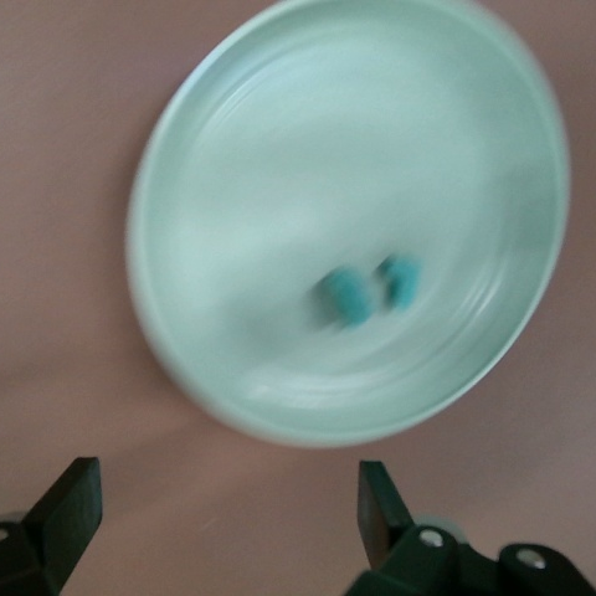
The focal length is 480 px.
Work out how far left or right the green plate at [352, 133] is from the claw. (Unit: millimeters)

50 mm to the right to line up with the green plate at [352, 133].

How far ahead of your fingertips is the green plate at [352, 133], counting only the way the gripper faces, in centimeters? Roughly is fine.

Approximately 6 cm.

